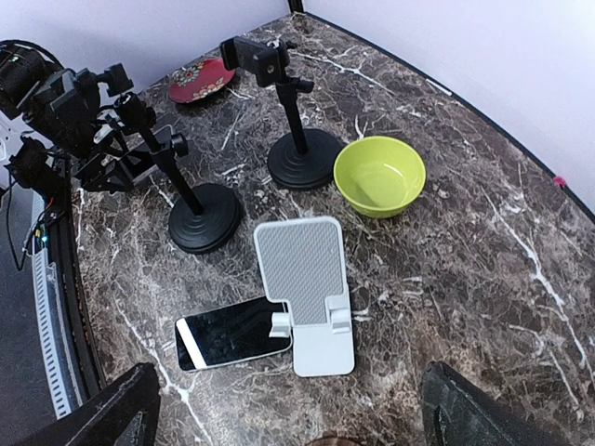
Question: Sideways bump of the phone with the gripper: trailing edge is left or right, camera view?
1) right
2) left
Answer: 1)

Question: Would shifting the gripper slightly leftward, as seen by the camera, bring it nearer to the phone?
1) no
2) yes
Answer: 2)

